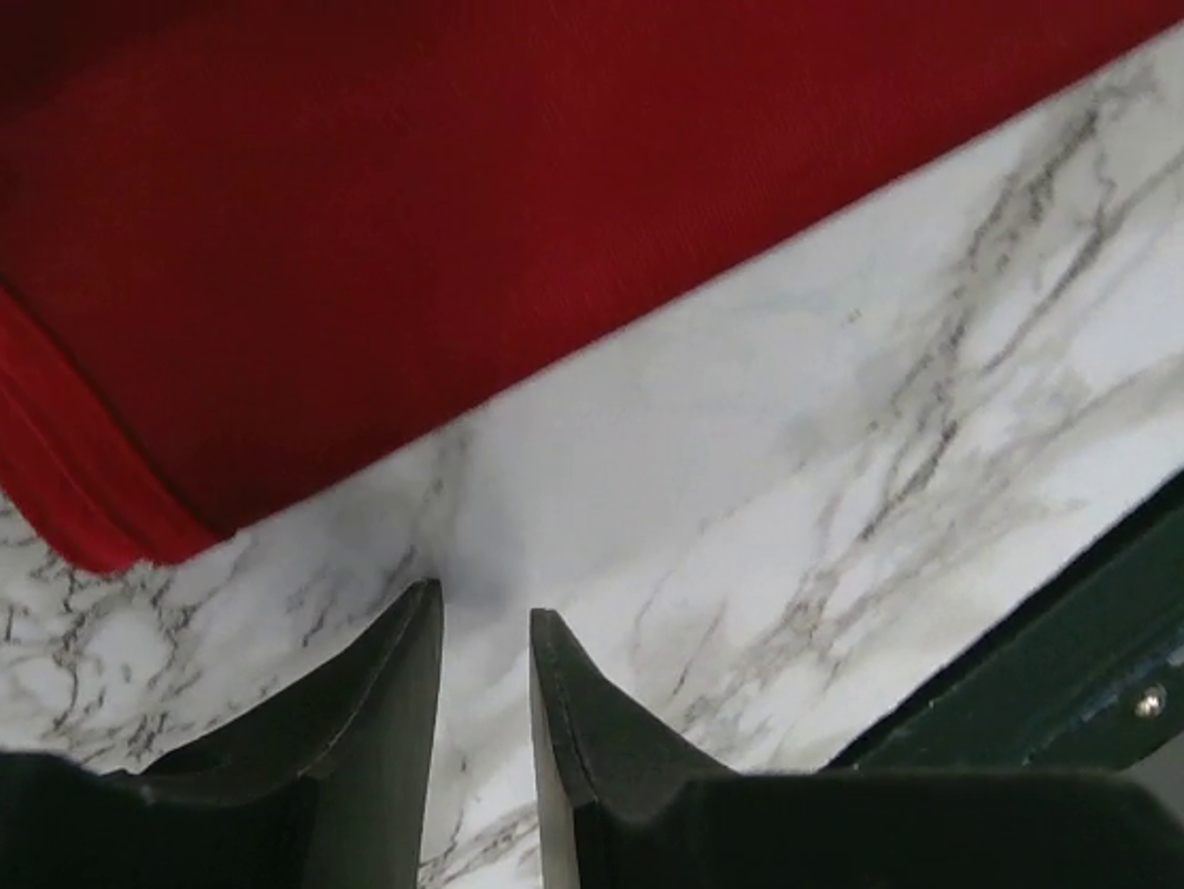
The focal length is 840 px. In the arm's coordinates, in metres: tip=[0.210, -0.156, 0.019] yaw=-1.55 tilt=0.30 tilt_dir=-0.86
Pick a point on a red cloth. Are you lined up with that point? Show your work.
Red cloth: at (196, 249)
Where the gripper would land: (466, 592)
Offset right in the image ≈ -0.032 m
Offset up in the image ≈ 0.071 m
Image right, in the arm's axes = (cos(yaw), sin(yaw)) = (cos(-1.55), sin(-1.55)) = (0.021, -1.000)
Image up, in the arm's axes = (-sin(yaw), cos(yaw)) = (1.000, 0.021)
Move = offset right · image right + offset up · image up = -0.032 · (0.021, -1.000) + 0.071 · (1.000, 0.021) = (0.070, 0.033) m
Goal = tip + move = (0.210, -0.156) + (0.070, 0.033) = (0.280, -0.123) m
Distance to move = √(0.070² + 0.033²) = 0.077 m
Lined up (within 0.02 m)? 0.077 ≥ 0.02, so no
